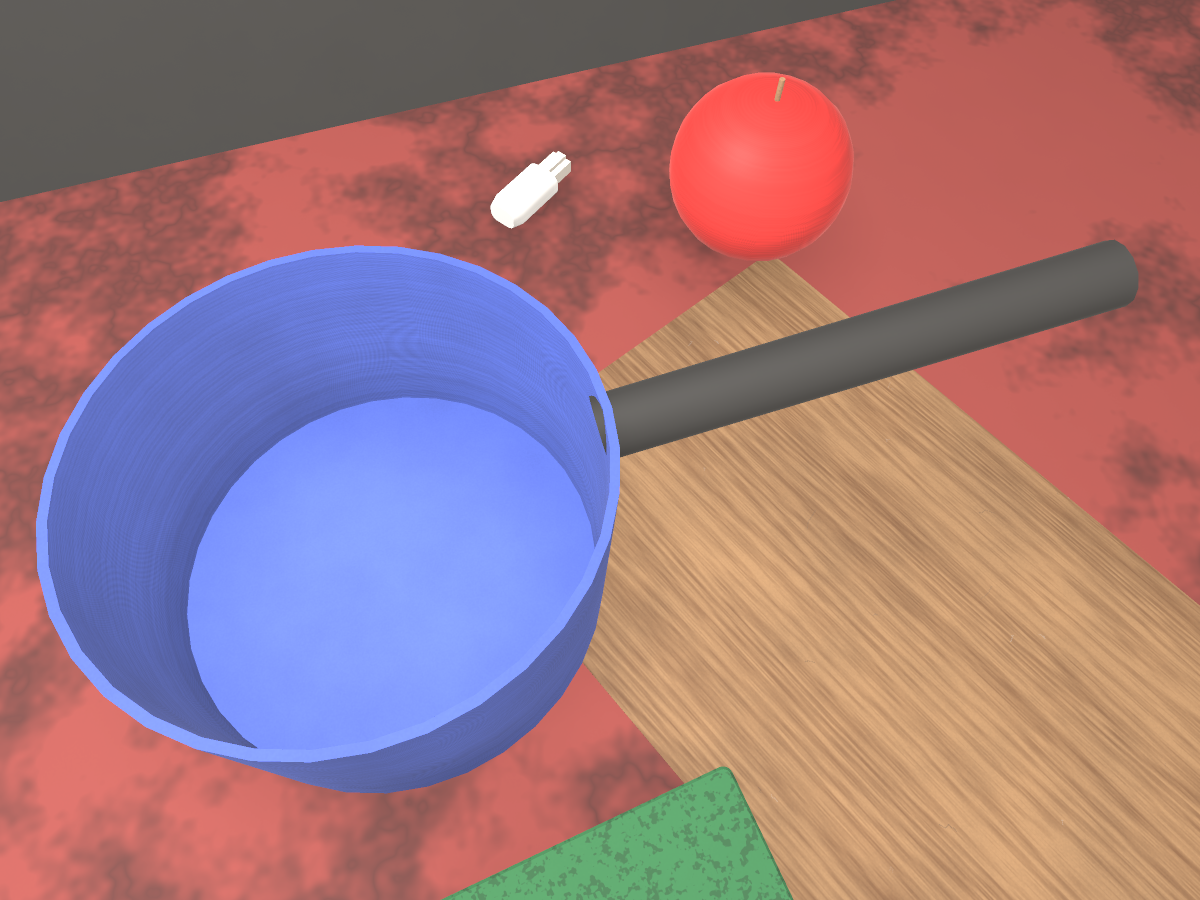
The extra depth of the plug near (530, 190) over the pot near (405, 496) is 70 millimeters.
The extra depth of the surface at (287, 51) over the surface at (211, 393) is 336 millimeters.
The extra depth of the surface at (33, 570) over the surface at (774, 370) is 72 millimeters.
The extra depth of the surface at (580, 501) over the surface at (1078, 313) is 85 millimeters.
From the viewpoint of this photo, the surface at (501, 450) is 356 millimeters away.
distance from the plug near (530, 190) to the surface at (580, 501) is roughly 168 millimeters
